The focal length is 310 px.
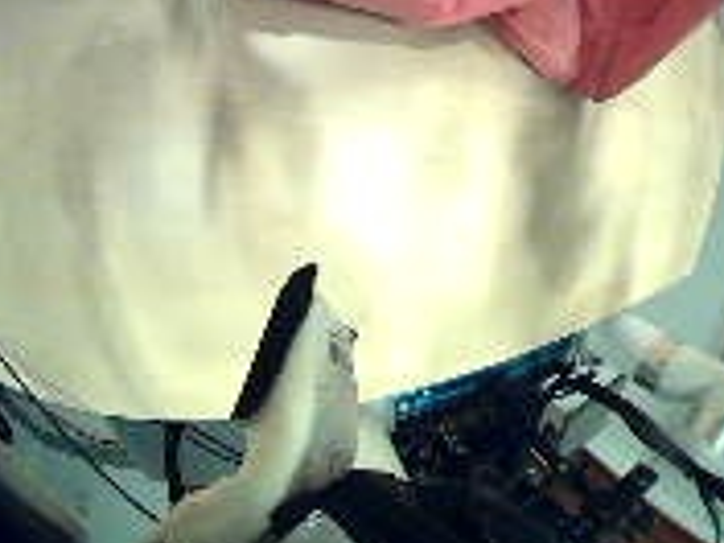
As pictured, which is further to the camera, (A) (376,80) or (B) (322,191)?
(B) (322,191)

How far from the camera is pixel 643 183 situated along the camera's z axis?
11.27 inches

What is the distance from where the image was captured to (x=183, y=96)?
0.158 m

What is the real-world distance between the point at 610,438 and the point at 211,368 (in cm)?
184.8

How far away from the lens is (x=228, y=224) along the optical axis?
20.1 centimetres

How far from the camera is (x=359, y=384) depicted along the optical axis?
0.301 meters

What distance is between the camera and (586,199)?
10.59 inches

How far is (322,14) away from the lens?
14.9 cm

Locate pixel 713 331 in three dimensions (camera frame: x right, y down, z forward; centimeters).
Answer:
(122.1, 34.6, 68.7)

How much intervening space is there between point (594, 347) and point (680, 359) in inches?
5.86

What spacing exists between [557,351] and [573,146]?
0.370 meters

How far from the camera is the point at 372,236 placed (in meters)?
0.229

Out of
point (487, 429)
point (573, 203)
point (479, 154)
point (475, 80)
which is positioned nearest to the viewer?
point (475, 80)

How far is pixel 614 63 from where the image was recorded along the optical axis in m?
0.148

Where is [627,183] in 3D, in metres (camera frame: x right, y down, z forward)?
(0.318, -0.092, 0.276)

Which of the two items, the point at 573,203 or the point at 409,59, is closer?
the point at 409,59

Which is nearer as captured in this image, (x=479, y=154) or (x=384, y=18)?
(x=384, y=18)

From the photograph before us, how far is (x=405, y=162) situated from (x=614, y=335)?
1.504 ft

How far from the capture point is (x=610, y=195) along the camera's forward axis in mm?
277

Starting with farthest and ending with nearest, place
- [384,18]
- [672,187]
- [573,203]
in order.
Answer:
[672,187]
[573,203]
[384,18]

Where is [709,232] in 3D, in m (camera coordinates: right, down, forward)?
(1.170, -0.040, 0.638)

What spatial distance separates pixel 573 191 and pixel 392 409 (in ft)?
1.095

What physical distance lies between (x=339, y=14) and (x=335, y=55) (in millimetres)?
26
